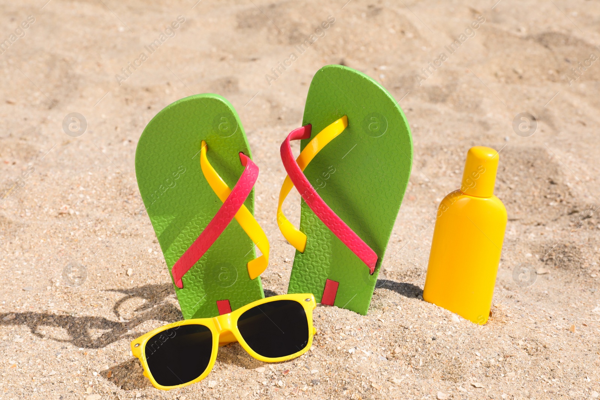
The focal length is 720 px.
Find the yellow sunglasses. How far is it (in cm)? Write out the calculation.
Pixel: (239, 325)
Opposite edges: (140, 361), (311, 316)
Size in pixels = sqrt((311 - 140)^2 + (361 - 316)^2) = 177 px
Physical size: about 14.2 cm
Distance from the camera = focal length * physical size / size in pixels = 720 * 14.2 / 177 = 57.8 cm
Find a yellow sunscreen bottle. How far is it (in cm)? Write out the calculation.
Pixel: (467, 241)
Opposite edges: (458, 313), (483, 147)
Size in pixels = sqrt((483 - 458)^2 + (313 - 147)^2) = 168 px
Physical size: about 14.4 cm
Distance from the camera = focal length * physical size / size in pixels = 720 * 14.4 / 168 = 61.7 cm
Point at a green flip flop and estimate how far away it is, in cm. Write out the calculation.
Pixel: (345, 186)
Opposite edges: (333, 304), (356, 71)
Size in pixels = sqrt((356 - 333)^2 + (304 - 71)^2) = 234 px
Physical size: about 20.1 cm
Distance from the camera = focal length * physical size / size in pixels = 720 * 20.1 / 234 = 61.8 cm
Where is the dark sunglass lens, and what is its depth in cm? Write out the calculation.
Pixel: (275, 328)
Opposite edges: (237, 328), (308, 328)
Size in pixels = 308 - 237 = 71 px
Physical size: about 5.7 cm
Distance from the camera = focal length * physical size / size in pixels = 720 * 5.7 / 71 = 57.8 cm
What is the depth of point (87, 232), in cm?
79.3
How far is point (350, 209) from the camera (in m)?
0.630
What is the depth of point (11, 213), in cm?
82.0
